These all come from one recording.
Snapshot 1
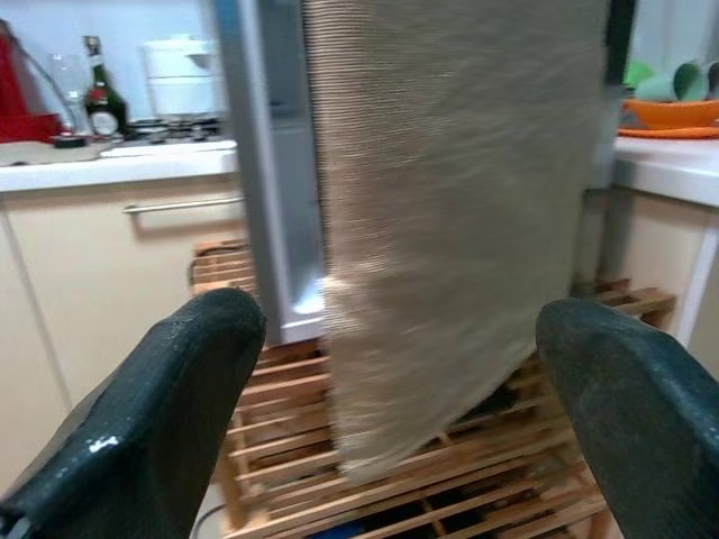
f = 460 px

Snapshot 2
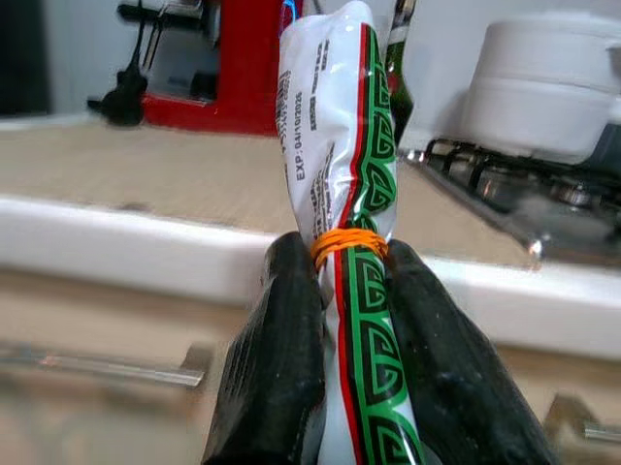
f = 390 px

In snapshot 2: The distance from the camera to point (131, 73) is 23 in.
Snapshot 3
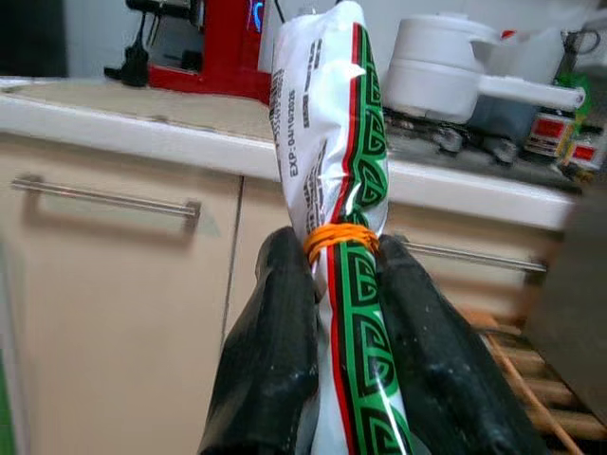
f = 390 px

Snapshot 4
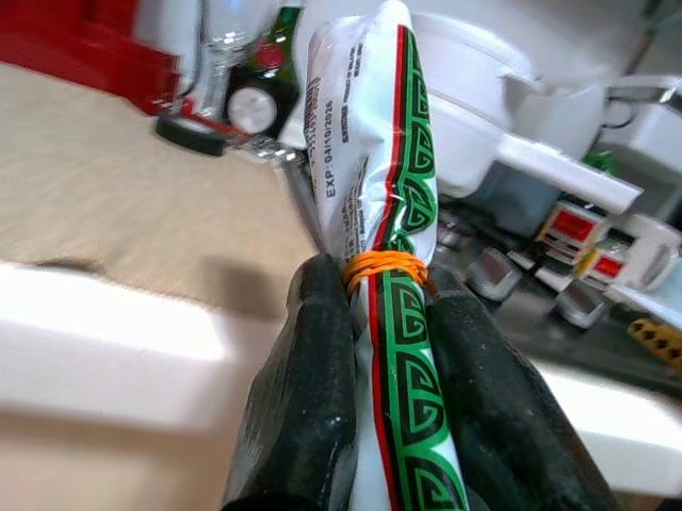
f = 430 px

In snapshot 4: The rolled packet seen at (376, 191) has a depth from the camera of 4 in.
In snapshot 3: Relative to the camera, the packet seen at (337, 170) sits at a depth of 4 in.
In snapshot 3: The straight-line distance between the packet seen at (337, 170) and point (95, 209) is 17 in.
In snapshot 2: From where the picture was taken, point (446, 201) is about 14 in away.
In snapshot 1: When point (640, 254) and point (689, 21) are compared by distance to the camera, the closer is point (640, 254).
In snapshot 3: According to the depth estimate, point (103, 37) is 35 in from the camera.
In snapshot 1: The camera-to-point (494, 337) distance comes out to 15 in.
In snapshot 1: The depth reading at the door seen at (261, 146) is 17 in.
